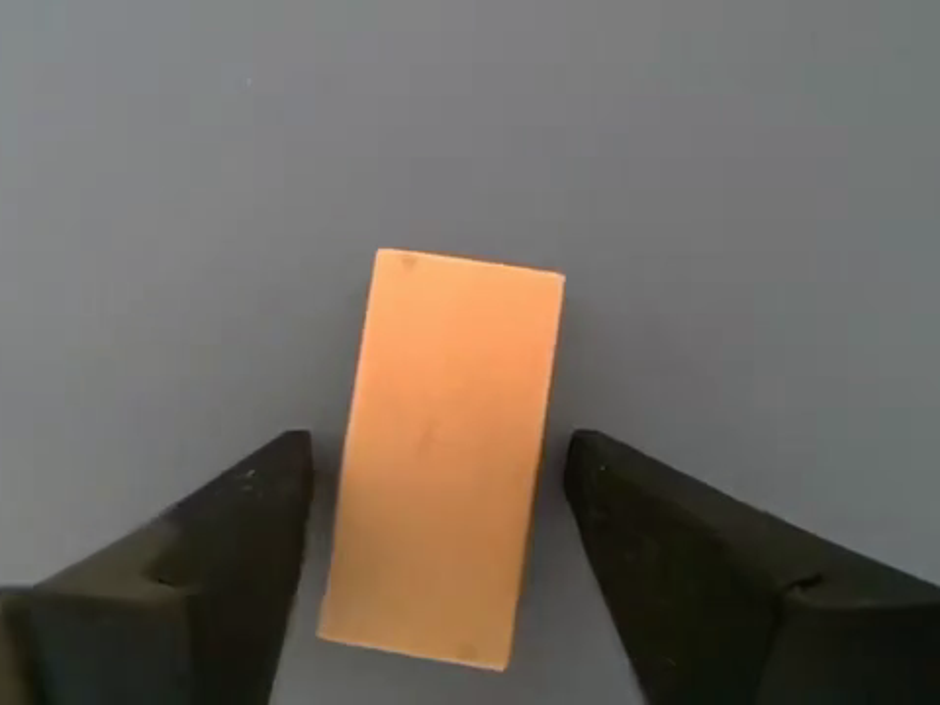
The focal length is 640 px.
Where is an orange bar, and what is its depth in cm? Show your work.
Position in the image: (441, 457)
Edge pixels: (412, 656), (471, 261)
Apparent size = sqrt((471 - 412)^2 + (656 - 261)^2) = 399 px
Real size: about 5.6 cm
Depth = focal length * real size / apparent size = 640 * 5.6 / 399 = 9.0 cm
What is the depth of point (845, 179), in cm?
10.5
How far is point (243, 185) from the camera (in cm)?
11.1
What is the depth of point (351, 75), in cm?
11.0
